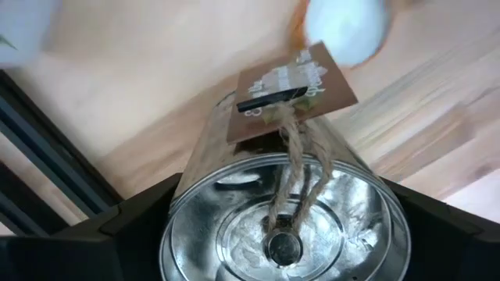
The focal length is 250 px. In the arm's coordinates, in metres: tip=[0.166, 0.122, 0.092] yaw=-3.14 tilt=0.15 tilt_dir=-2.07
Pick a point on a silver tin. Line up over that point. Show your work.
Silver tin: pixel (351, 243)
Spot straight below the gripper: (254, 137)
Error right in the image ≈ 0.023 m
Error up in the image ≈ -0.009 m
Image right, in the arm's axes = (cos(yaw), sin(yaw)) = (cos(-3.14), sin(-3.14)) = (-1.000, -0.002)
Image up, in the arm's axes = (-sin(yaw), cos(yaw)) = (0.002, -1.000)
Move = error right × image right + error up × image up = 0.023 × (-1.000, -0.002) + (-0.009) × (0.002, -1.000) = (-0.023, 0.009) m
Target = tip + move = (0.166, 0.122) + (-0.023, 0.009) = (0.143, 0.131) m
Distance to move = √((-0.023)² + 0.009²) = 0.025 m
Lined up already (within 0.02 m)? 0.025 ≥ 0.02, so no
